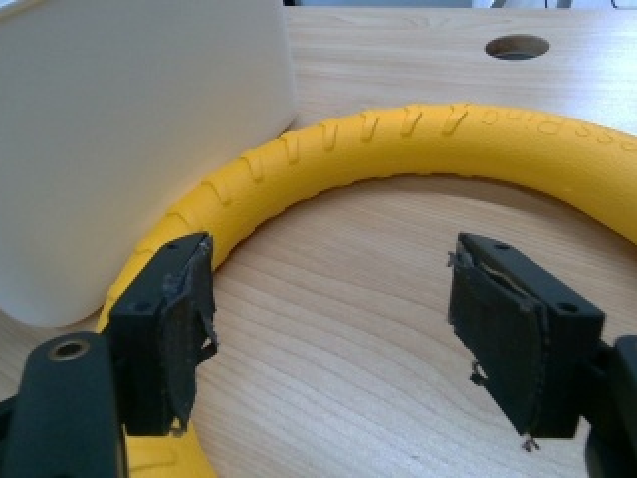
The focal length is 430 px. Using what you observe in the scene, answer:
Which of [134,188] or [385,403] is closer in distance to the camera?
[385,403]

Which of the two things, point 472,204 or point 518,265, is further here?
point 472,204

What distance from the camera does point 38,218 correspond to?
0.181m

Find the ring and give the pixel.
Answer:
(474, 140)

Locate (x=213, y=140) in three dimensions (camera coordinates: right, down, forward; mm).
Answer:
(-62, -58, 252)

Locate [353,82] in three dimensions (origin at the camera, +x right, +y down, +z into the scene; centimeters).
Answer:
(3.0, -13.4, 37.3)

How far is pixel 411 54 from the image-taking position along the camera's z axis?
391mm

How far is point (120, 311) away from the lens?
6.8 cm

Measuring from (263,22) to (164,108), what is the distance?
3.53 inches

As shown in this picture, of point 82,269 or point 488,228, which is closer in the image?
point 82,269

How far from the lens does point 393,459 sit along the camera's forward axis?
6.51 inches

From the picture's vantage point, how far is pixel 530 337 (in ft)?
0.243

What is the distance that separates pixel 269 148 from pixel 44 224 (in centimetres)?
12.4

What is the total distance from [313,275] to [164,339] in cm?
16.3

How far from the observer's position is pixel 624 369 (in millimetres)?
65

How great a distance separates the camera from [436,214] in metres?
0.250

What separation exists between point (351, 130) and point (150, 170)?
115 millimetres

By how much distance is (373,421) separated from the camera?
17.6cm
